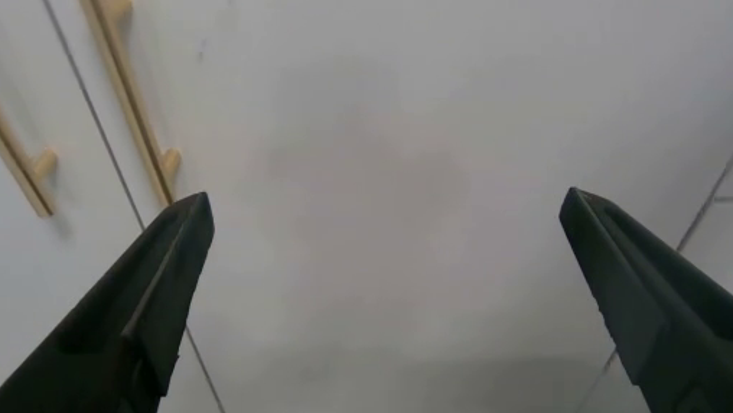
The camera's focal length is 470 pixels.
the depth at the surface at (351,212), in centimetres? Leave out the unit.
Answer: 29.9
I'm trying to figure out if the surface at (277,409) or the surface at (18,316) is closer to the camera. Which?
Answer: surface at (18,316)
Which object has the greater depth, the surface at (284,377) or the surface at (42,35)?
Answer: surface at (284,377)
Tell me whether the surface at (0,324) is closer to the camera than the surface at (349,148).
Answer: no
